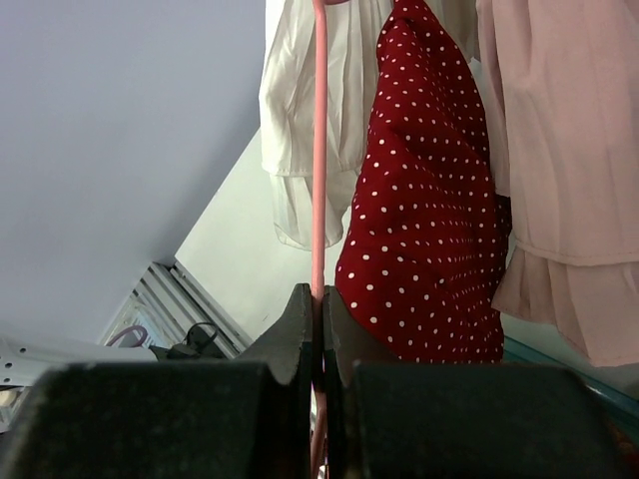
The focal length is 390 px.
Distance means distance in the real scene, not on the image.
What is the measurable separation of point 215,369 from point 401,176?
8.79 inches

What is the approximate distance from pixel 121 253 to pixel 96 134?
0.244 m

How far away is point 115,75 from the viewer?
2.018 ft

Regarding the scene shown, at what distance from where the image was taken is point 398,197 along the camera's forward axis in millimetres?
238

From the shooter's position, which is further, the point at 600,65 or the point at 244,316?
the point at 244,316

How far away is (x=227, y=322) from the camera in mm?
681

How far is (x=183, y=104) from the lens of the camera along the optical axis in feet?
2.342

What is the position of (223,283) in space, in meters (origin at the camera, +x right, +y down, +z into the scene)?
(-0.182, 0.073, 0.710)

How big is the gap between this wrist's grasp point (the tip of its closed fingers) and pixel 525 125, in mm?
143

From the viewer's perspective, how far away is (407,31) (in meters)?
0.300

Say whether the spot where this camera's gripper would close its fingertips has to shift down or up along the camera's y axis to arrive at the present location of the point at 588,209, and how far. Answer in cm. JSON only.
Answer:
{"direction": "up", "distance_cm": 3.7}

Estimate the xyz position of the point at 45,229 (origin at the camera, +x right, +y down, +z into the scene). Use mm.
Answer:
(-470, -25, 654)

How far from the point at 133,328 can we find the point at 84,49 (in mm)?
517

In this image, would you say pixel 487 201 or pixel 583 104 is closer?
pixel 583 104

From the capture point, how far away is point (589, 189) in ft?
0.616

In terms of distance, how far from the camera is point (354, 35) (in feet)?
1.093

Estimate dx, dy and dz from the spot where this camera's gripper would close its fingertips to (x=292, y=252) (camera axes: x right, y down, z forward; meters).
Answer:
(-0.051, -0.004, 0.505)

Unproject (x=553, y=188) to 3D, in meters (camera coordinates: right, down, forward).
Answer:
(0.120, -0.029, 0.202)

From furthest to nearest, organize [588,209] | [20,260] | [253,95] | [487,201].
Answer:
[253,95] > [20,260] > [487,201] > [588,209]

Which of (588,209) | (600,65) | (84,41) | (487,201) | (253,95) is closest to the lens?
(600,65)

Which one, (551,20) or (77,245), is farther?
(77,245)

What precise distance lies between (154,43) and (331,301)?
2.215 feet

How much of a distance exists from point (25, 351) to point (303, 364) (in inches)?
19.01

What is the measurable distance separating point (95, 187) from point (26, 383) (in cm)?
36.1

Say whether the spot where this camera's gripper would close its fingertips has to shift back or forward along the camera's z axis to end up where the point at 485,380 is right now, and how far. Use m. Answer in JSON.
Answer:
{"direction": "back", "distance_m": 0.116}

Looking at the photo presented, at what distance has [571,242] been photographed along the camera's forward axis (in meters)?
0.204

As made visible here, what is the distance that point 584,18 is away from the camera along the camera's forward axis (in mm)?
162
